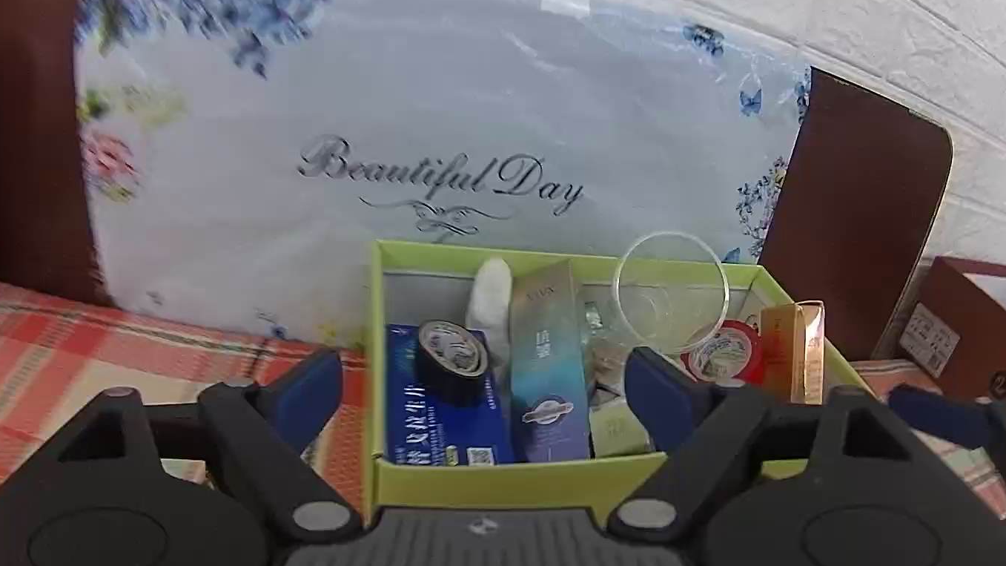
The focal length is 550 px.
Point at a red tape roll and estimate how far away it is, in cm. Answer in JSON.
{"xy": [724, 359], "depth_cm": 26.7}
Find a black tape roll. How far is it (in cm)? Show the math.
Pixel: (451, 351)
Opposite edges: (415, 360), (487, 366)
Apparent span = √((487 - 415)² + (366 - 360)²) = 72 px
Physical span ≈ 3.4 cm
Distance = focal length · physical span / apparent span = 550 · 3.4 / 72 = 26.0 cm
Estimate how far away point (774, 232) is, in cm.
37.3
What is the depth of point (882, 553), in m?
0.04
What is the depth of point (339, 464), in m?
0.27
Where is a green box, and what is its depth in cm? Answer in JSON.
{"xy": [491, 484], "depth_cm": 19.3}
